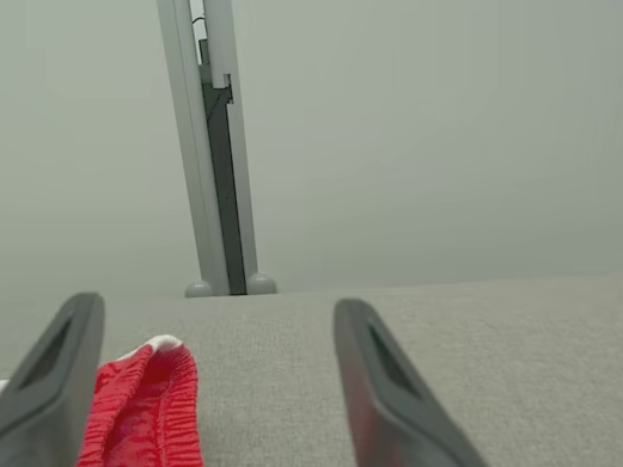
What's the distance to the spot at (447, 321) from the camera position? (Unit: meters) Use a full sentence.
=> Measured from the camera, the spot at (447, 321) is 0.399 meters away.
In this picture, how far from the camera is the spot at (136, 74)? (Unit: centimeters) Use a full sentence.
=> The depth of the spot at (136, 74) is 67.7 centimeters.
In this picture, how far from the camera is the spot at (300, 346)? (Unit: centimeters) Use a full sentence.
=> Relative to the camera, the spot at (300, 346) sits at a depth of 37.1 centimeters.
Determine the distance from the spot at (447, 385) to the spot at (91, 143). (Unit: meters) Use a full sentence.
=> The Euclidean distance from the spot at (447, 385) to the spot at (91, 143) measures 0.546 meters.
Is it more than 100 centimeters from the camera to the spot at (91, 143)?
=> no
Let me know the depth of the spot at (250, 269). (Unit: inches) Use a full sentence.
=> From the viewpoint of this photo, the spot at (250, 269) is 30.6 inches away.
